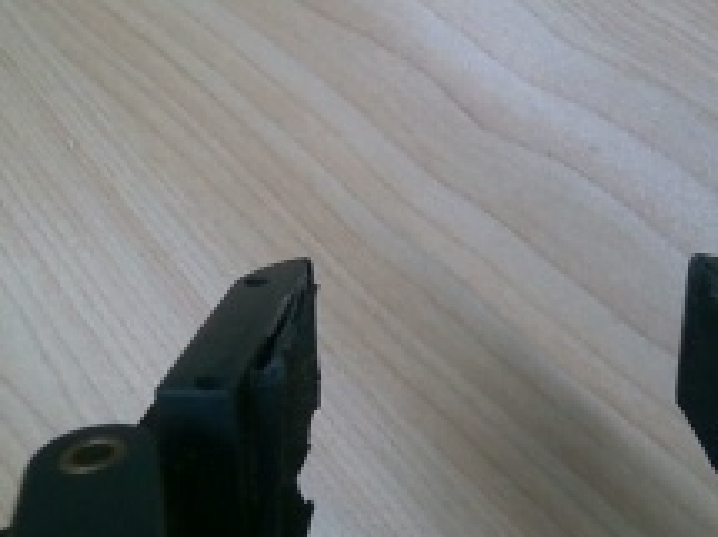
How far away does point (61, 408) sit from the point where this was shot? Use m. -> About 0.161m
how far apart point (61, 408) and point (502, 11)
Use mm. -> About 130mm
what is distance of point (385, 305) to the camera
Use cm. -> About 15.1cm
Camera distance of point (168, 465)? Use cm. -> About 7.2cm
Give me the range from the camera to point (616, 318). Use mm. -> About 140mm
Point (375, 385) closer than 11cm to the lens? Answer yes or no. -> No
